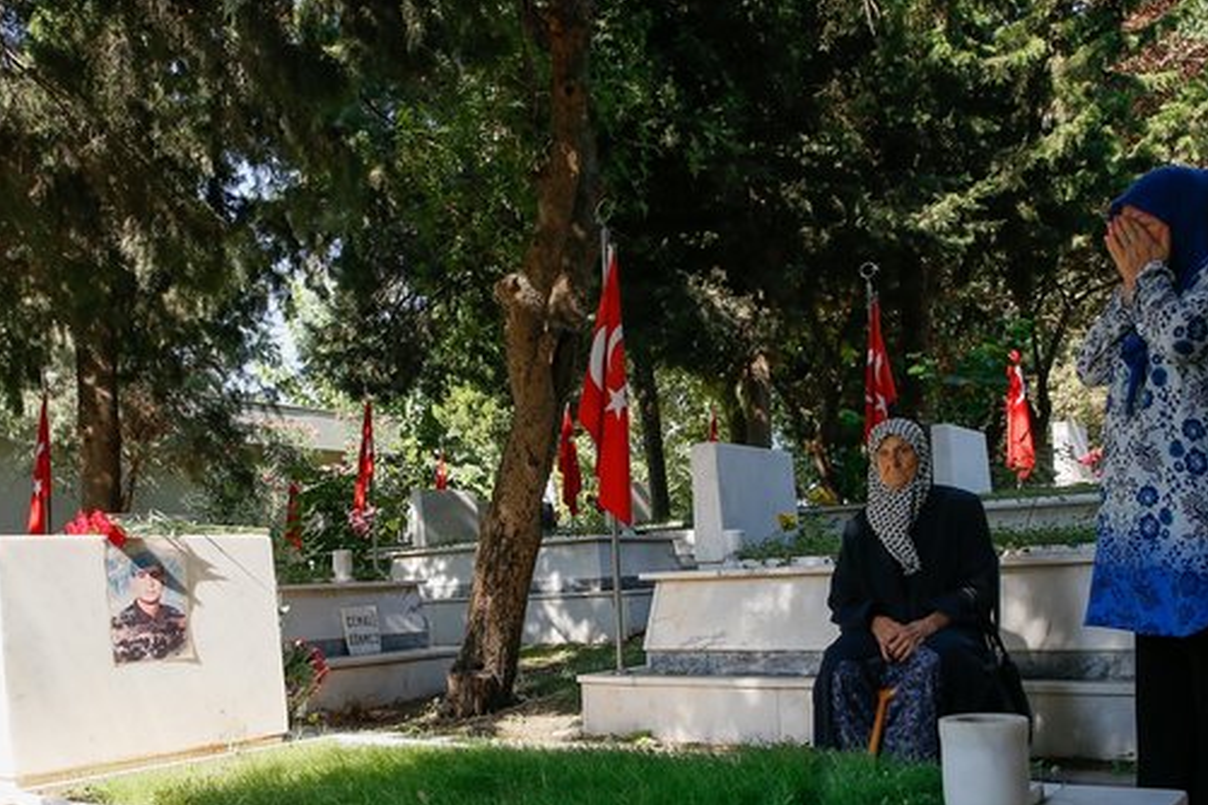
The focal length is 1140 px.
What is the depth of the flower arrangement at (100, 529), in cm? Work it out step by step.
Endpoints: (64, 526), (128, 543)
Real size ≈ 24.5 cm
Size in pixels = √((128 − 64)² + (543 − 526)²) = 66 px
Depth = focal length × real size / size in pixels = 1140 × 24.5 / 66 = 423.2 cm
